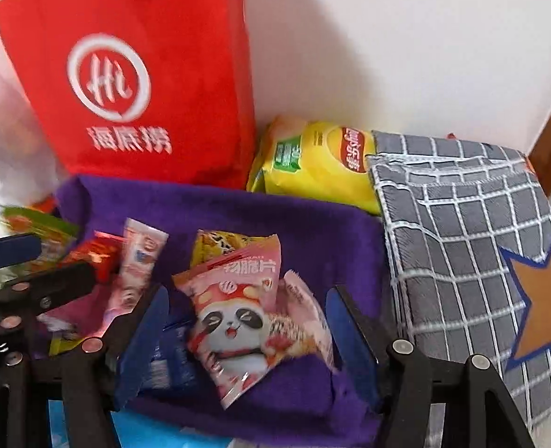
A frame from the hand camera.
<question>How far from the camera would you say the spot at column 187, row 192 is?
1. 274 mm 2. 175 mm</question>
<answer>1</answer>
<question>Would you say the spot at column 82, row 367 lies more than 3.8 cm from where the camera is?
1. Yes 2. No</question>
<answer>1</answer>
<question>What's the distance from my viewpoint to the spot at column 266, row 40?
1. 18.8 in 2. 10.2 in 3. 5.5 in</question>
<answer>2</answer>
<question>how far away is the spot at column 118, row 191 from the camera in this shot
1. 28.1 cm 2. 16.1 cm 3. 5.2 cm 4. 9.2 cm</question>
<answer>1</answer>
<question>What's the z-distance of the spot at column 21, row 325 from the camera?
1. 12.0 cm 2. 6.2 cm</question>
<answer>2</answer>
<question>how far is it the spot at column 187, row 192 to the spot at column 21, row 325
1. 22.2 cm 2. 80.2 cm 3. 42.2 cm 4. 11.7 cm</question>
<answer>1</answer>
